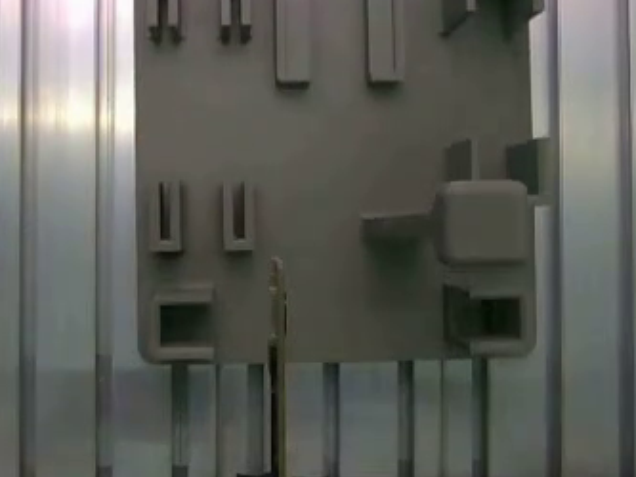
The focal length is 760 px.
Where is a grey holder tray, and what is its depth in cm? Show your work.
Pixel: (333, 96)
Endpoints: (136, 156), (545, 152)
Span in pixels = √((545 - 136)² + (156 - 152)²) = 409 px
True span ≈ 20.1 cm
Depth = focal length × true span / span in pixels = 760 × 20.1 / 409 = 37.3 cm
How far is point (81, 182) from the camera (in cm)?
39.8
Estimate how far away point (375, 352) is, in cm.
39.4
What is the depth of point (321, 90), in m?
0.39
